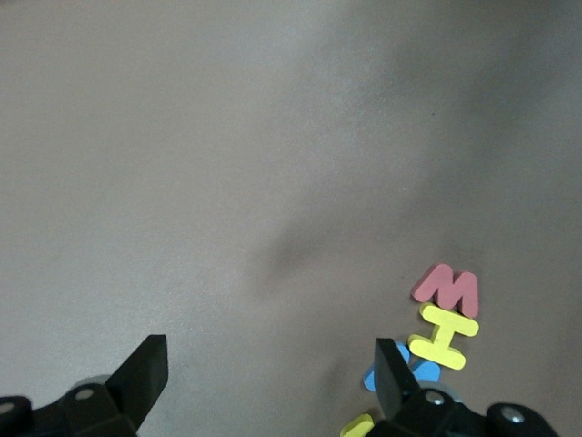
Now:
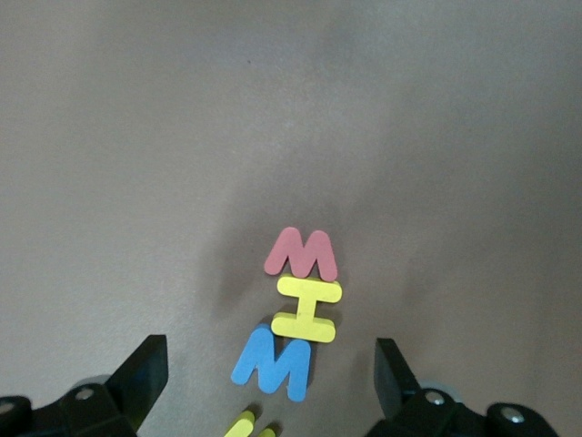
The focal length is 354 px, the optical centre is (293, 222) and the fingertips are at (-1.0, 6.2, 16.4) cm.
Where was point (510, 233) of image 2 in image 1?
out of view
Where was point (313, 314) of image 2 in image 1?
[449, 342]
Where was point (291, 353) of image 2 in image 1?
[422, 372]
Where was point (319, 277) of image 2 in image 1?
[460, 312]
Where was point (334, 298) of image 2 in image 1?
[470, 332]
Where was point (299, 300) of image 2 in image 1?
[439, 328]
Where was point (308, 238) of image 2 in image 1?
[459, 277]
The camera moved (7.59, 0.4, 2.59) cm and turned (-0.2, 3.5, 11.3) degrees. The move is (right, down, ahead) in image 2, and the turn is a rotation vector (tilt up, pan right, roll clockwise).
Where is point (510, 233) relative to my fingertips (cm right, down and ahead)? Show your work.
Match in image 1: out of view, so can't triangulate
Depth by eye: about 17.4 cm
Right of the camera = (x - centre x) * depth / focal length = (510 - 293) * 17.4 / 354 = 10.7 cm
Down from the camera = (y - centre y) * depth / focal length = (233 - 222) * 17.4 / 354 = 0.5 cm
From the fingertips = (right, down, depth) - fingertips = (10.7, 0.5, 17.4) - (-1.0, 6.2, 16.4) = (11.7, -5.7, 1.0) cm
Between the fingers? no
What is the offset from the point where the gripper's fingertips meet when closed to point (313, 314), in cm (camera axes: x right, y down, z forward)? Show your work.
Match in image 1: (449, 342)
Lens distortion: small
With the camera's turn undone = (449, 342) rotated by (0.2, -3.5, -11.3) degrees = (443, 308)
Shift in x = 443 - 313 = 130 px
Pixels from centre = 443 - 293 = 150 px
Depth = (focal length * move right - pixels from centre * move ahead) / shift = (354 * 7.59 - 150 * 2.59) / 130 = (2686.86 - 388.5) / 130 = 2298.36 / 130 = 17.7 cm
Right of the camera = (x - centre x) * depth / focal length = (313 - 293) * 17.7 / 354 = 1.0 cm
Down from the camera = (y - centre y) * depth / focal length = (314 - 222) * 17.7 / 354 = 4.6 cm
From the fingertips = (right, down, depth) - fingertips = (1.0, 4.6, 17.7) - (-1.0, 6.2, 16.4) = (2.0, -1.6, 1.3) cm
Between the fingers? maybe
